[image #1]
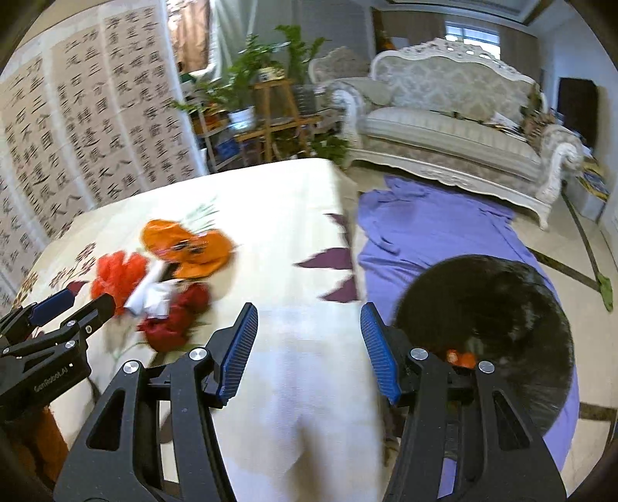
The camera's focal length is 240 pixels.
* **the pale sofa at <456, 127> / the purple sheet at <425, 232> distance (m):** 0.73
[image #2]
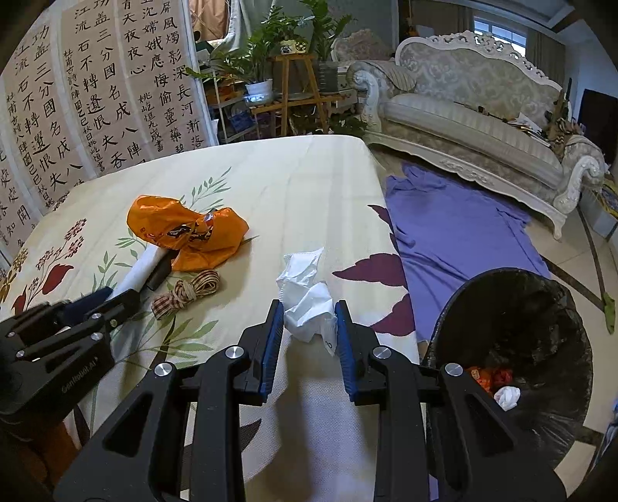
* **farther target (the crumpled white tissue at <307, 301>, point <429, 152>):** point <429, 152>
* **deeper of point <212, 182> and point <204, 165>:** point <204, 165>
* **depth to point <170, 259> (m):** 0.17
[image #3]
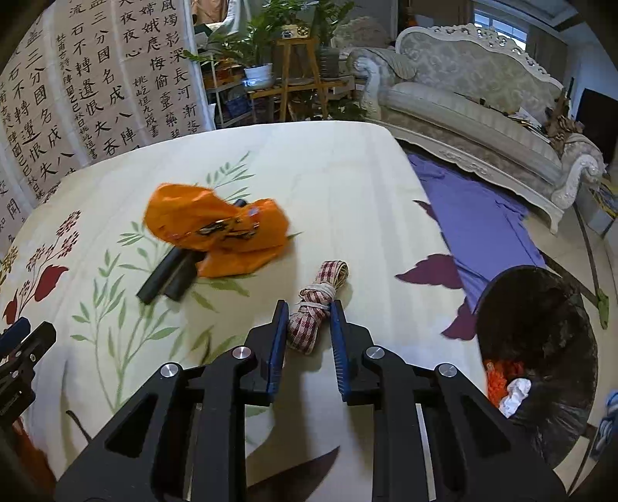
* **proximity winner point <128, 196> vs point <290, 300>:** point <290, 300>
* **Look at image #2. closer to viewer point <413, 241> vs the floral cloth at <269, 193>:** floral cloth at <269, 193>
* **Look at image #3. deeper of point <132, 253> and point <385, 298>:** point <132, 253>
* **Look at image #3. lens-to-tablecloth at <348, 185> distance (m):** 0.20
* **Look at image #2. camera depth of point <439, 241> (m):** 0.98
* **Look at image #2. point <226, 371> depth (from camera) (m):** 0.07
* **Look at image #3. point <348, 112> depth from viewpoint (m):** 1.33
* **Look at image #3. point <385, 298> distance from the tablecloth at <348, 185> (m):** 0.11
